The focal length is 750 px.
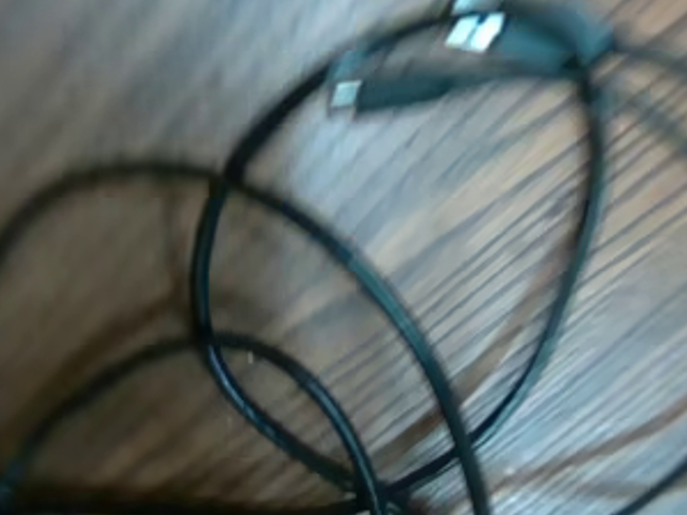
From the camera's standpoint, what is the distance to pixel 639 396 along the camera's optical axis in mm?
228

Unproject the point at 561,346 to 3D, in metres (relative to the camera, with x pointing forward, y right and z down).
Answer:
(0.223, 0.066, 0.027)

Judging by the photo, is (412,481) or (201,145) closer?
(201,145)

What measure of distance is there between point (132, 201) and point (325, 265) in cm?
5.4

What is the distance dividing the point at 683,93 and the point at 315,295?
12.0cm

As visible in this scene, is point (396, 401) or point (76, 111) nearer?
point (76, 111)

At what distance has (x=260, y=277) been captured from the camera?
20.8 cm

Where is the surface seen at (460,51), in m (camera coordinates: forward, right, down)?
(0.205, 0.032, -0.055)

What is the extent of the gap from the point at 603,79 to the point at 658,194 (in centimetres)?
3.8

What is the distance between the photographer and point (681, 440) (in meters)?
0.23

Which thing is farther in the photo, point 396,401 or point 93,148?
point 396,401

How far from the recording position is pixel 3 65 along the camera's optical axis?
193 mm

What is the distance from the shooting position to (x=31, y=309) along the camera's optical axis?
20.2 cm

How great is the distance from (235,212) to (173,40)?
46 millimetres

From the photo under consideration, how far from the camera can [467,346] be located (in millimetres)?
219

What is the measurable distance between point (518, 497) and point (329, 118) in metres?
0.13

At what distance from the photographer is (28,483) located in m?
0.21

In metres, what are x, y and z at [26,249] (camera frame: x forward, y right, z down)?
(0.200, -0.084, -0.002)

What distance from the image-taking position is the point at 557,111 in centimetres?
21.1

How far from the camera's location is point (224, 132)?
201mm

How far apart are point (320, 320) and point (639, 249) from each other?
0.10 metres
